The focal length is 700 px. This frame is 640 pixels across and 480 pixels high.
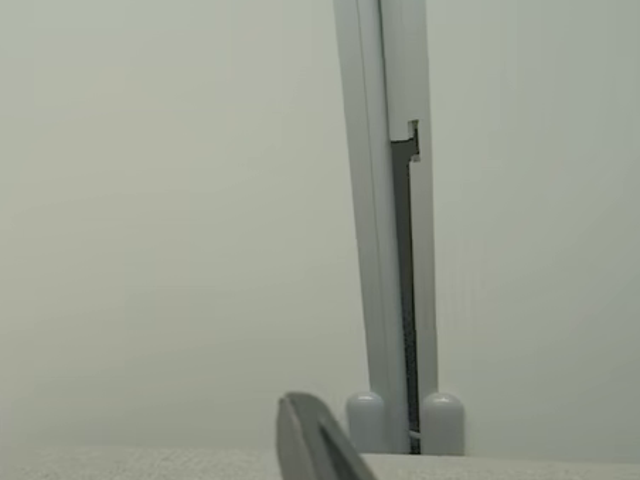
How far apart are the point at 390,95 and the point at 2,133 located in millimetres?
389

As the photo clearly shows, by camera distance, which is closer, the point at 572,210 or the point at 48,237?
the point at 572,210

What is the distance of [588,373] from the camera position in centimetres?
68.7

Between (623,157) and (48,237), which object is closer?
(623,157)

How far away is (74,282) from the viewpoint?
29.28 inches

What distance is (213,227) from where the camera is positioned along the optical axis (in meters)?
0.70

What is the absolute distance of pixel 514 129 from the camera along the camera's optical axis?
64.3cm

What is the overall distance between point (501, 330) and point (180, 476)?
0.38 m

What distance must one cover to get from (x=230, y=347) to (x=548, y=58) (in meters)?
0.37

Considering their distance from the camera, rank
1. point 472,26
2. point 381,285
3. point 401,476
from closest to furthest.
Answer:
point 401,476 → point 472,26 → point 381,285

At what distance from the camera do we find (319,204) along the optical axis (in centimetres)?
68.4

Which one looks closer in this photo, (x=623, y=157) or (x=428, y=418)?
(x=623, y=157)

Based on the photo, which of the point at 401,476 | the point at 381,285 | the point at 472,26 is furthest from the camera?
the point at 381,285

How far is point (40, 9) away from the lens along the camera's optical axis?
2.199ft

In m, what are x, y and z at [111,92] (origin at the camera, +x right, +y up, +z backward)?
(-0.201, 0.145, -0.682)

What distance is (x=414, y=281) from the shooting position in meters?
0.69

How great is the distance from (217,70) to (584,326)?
392mm

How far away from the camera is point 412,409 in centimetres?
73.1

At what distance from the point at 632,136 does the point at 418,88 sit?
163 millimetres

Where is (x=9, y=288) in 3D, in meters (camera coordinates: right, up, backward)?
(-0.355, -0.050, -0.759)

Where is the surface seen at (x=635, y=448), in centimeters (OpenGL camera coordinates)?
(27.7, -19.0, -69.8)

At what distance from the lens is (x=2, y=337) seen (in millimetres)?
780

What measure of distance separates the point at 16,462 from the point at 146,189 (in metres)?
0.34
